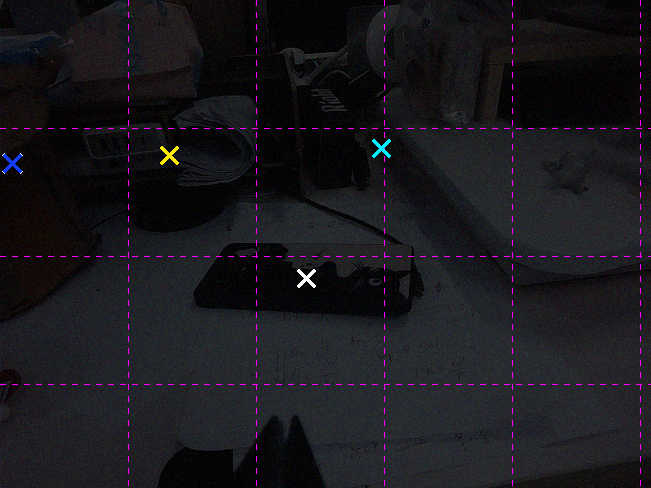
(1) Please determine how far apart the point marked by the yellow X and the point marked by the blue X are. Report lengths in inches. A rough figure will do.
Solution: 6 inches
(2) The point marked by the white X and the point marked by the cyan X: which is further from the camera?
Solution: The point marked by the cyan X
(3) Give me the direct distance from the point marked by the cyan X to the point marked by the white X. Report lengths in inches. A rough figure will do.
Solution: 13 inches
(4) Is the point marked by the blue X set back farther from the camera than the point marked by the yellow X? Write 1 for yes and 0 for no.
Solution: 0
